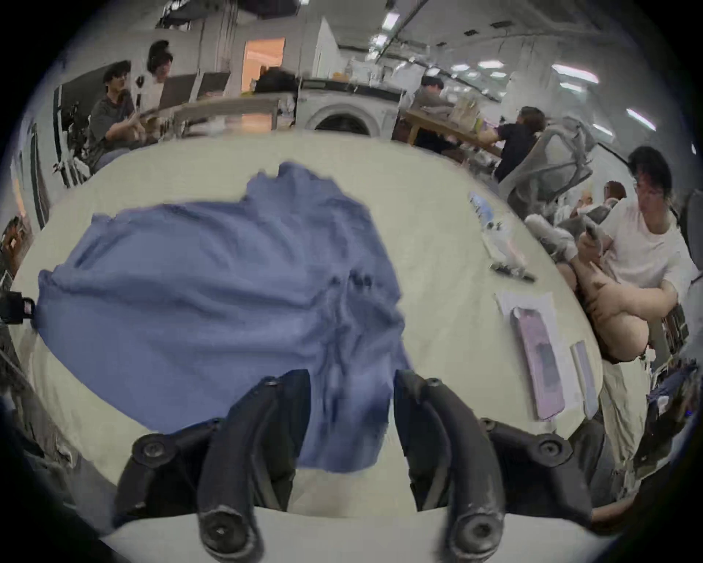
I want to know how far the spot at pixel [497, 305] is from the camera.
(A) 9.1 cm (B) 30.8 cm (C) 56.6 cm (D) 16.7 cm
(B)
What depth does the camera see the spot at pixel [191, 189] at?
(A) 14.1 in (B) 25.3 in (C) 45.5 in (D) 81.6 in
(A)
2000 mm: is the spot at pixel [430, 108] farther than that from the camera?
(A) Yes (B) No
(B)
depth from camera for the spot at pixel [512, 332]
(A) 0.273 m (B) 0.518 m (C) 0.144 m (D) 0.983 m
(A)
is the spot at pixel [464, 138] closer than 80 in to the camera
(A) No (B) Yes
(B)
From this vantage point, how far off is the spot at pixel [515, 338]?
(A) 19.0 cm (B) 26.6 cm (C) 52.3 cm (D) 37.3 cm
(B)
